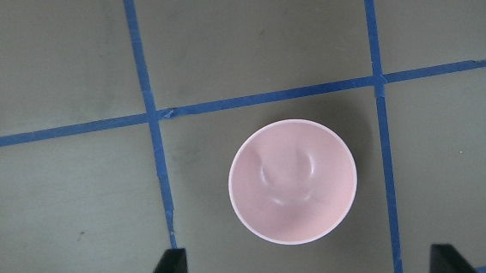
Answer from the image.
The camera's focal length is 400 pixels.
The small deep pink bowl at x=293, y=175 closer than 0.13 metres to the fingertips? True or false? false
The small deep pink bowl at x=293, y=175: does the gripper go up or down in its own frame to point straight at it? down
